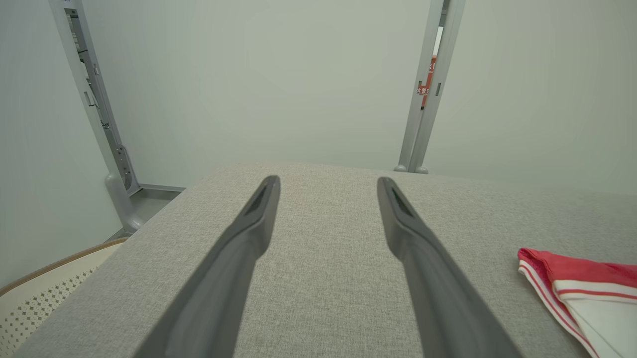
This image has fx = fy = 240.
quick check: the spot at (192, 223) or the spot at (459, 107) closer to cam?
Should be the spot at (192, 223).
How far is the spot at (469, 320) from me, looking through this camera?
2.1 inches.
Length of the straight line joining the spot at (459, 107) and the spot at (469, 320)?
About 30.0 inches apart.
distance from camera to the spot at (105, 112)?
Around 31.0 inches.
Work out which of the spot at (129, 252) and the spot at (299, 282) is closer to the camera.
I'd say the spot at (299, 282).
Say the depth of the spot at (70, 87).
Depth: 20.0 inches.
